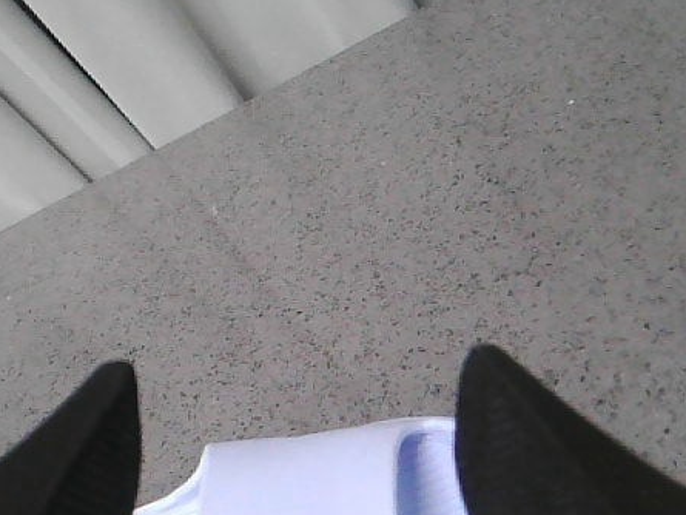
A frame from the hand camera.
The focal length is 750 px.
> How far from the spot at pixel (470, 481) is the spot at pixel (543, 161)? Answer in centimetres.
32.2
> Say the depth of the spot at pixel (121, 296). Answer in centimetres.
53.4
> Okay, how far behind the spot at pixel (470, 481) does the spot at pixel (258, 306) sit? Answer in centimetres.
33.7
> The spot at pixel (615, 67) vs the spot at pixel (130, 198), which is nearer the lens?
spot at pixel (615, 67)
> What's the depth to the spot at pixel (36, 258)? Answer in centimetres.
64.7
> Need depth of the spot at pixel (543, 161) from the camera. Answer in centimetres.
41.1
